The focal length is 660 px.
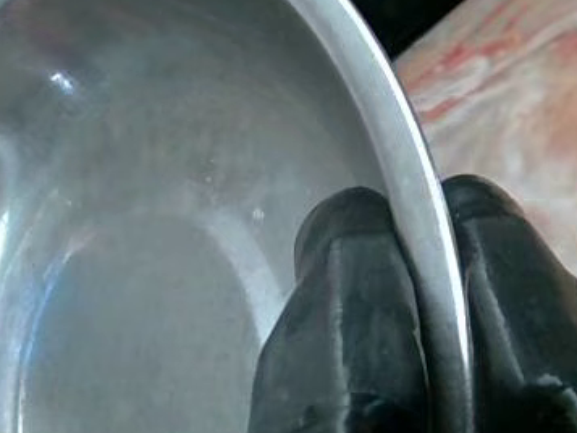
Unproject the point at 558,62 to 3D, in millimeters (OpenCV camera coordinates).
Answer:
(193, -111, 445)

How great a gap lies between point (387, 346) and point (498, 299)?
13 mm

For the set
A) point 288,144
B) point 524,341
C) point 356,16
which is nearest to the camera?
point 524,341

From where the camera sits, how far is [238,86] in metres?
0.13

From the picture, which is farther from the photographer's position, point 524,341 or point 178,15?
point 178,15

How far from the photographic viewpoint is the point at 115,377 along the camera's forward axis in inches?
5.88

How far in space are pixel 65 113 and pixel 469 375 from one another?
0.14m

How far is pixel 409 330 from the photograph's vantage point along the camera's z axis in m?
0.06

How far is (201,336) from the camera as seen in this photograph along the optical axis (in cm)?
13.2

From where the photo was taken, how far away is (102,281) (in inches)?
6.43

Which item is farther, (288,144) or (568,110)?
(568,110)

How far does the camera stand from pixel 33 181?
0.607 ft

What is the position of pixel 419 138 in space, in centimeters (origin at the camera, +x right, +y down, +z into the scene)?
(1.6, -0.9, 7.6)

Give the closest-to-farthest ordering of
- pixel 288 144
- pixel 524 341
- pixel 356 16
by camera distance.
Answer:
pixel 524 341, pixel 356 16, pixel 288 144

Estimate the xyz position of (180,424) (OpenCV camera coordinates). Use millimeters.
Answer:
(-21, 41, 130)

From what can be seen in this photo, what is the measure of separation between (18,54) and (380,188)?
0.12 meters

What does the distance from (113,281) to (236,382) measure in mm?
51

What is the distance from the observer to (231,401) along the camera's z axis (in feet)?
0.40

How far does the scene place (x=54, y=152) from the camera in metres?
0.18

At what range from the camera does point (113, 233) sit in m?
0.17

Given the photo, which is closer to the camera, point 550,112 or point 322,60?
point 322,60

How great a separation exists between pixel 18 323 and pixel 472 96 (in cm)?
41.9

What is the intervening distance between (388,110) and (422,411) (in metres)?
0.04
